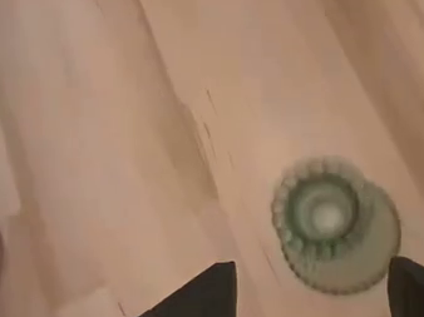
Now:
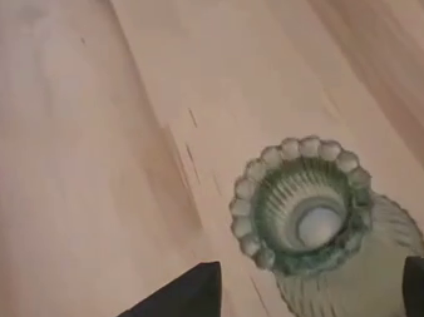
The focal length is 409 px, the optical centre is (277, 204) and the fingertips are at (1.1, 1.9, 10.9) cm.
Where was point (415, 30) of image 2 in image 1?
[411, 44]
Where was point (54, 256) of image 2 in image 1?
[84, 212]
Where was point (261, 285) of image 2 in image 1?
[268, 247]
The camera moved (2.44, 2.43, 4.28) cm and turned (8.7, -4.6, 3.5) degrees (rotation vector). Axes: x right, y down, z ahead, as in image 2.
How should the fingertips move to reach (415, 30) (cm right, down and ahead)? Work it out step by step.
Same point in image 1: (411, 44)
Lens distortion: small
Corrected for the turn = (411, 44) rotated by (-8.7, 4.6, -3.5) degrees = (433, 100)
Disparity in y = 100 − 30 = 70 px
Pixels from centre = 100 − 204 = -104 px
Depth = (focal length × move down − pixels from centre × move ahead) / disparity = (409 × 2.43 − (-104) × 4.28) / 70 = (993.87 − (-445.12)) / 70 = 1438.99 / 70 = 20.6 cm
Right of the camera = (x − centre x) × depth / focal length = (415 − 277) × 20.6 / 409 = 7.0 cm
Down from the camera = (y − centre y) × depth / focal length = (30 − 204) × 20.6 / 409 = -8.8 cm
Offset = (right, down, depth) − fingertips = (7.0, -8.8, 20.6) − (1.1, 1.9, 10.9) = (5.9, -10.7, 9.7) cm
Is that point where the fingertips would close? no
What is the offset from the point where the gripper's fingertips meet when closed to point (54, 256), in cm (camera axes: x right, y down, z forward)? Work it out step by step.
Same point in image 1: (84, 212)
Lens distortion: small
Corrected for the turn = (84, 212) rotated by (-8.7, 4.6, -3.5) degrees = (123, 284)
Disparity in x = 123 − 54 = 69 px
Pixels from centre = 123 − 277 = -154 px
Depth = (focal length × move right − pixels from centre × move ahead) / disparity = (409 × 2.44 − (-154) × 4.28) / 69 = (997.96 − (-659.12)) / 69 = 1657.08 / 69 = 24.0 cm
Right of the camera ≈ -13.2 cm
Down from the camera ≈ 3.1 cm
Offset = (right, down, depth) − fingertips = (-13.2, 3.1, 24.0) − (1.1, 1.9, 10.9) = (-14.3, 1.2, 13.1) cm
Is that point where the fingertips would close? no
